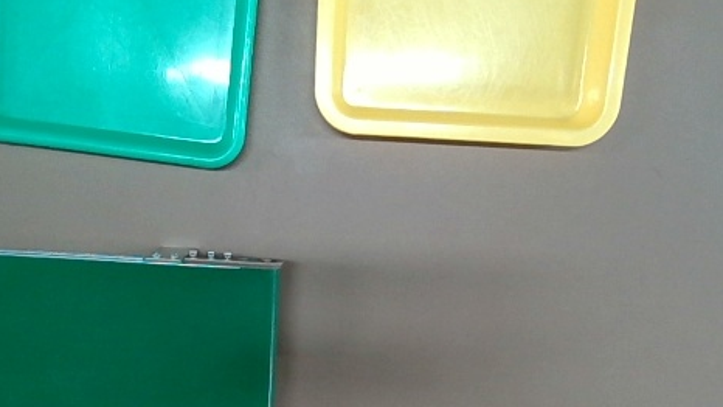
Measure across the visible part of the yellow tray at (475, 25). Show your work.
True size ≈ 26.5 cm
Edges: (319, 18), (631, 29)
Apparent size = sqrt((631 - 319)^2 + (29 - 18)^2) = 312 px
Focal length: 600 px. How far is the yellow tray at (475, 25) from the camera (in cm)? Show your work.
Depth = focal length * true size / apparent size = 600 * 26.5 / 312 = 51.0 cm
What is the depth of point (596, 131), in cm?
52.6
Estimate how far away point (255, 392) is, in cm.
52.8
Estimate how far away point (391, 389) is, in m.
0.595
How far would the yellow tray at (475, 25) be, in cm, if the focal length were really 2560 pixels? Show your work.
Depth = focal length * true size / apparent size = 2560 * 26.5 / 312 = 217.4 cm
